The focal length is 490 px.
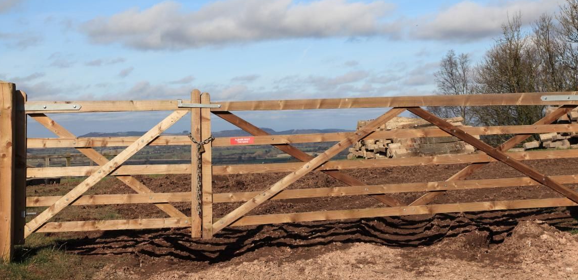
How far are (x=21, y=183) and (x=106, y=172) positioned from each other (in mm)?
1121

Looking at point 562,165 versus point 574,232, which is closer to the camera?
point 574,232

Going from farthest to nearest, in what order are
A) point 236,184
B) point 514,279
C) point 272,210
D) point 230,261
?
1. point 236,184
2. point 272,210
3. point 230,261
4. point 514,279

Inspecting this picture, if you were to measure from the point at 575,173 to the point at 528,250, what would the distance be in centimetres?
761

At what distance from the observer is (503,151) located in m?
6.92

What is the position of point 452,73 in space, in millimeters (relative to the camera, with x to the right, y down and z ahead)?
(16086, -6544, 48353)

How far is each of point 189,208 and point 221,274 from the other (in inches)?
168

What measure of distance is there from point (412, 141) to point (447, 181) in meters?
13.0

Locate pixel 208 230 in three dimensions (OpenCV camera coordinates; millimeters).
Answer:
(-1057, 1184, 6385)

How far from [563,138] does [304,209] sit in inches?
669

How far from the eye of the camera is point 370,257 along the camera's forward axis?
6213 millimetres

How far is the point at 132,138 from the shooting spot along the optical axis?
6.44 m

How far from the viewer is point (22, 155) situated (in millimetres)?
6205

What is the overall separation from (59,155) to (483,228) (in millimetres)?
16921

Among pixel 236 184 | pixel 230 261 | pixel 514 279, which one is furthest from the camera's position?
pixel 236 184

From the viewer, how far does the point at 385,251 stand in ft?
21.3

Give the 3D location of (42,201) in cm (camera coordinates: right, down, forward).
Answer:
(-316, 79, 623)

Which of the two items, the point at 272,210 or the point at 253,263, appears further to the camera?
the point at 272,210

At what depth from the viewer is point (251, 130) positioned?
632cm

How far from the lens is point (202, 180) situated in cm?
632

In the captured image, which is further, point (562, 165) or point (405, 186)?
point (562, 165)

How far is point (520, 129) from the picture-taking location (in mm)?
6786

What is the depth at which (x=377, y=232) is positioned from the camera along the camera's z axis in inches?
295
